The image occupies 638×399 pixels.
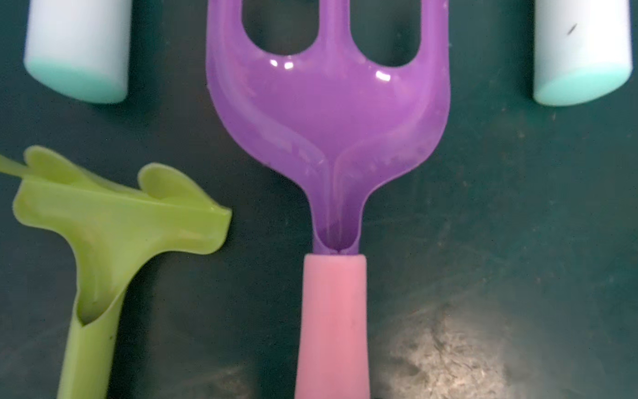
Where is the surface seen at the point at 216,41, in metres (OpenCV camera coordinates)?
(-0.028, -0.041, 0.090)

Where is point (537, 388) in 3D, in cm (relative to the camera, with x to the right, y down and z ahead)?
(8.2, 6.6, 10.8)

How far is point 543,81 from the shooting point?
0.329 feet

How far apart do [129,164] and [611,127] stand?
0.18m

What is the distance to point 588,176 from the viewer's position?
11.3 cm

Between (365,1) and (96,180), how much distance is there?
109 mm

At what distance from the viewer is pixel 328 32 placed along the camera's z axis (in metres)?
0.09

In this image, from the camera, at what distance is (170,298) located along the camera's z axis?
0.364 ft

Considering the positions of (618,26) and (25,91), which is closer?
(618,26)

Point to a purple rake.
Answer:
(327, 123)

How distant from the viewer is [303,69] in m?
0.09

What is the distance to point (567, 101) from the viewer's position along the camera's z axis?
0.342 feet

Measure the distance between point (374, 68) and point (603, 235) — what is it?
0.10 m

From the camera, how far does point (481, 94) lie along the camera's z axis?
0.377 feet

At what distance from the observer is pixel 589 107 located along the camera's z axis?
0.375 feet

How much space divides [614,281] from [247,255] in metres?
0.14
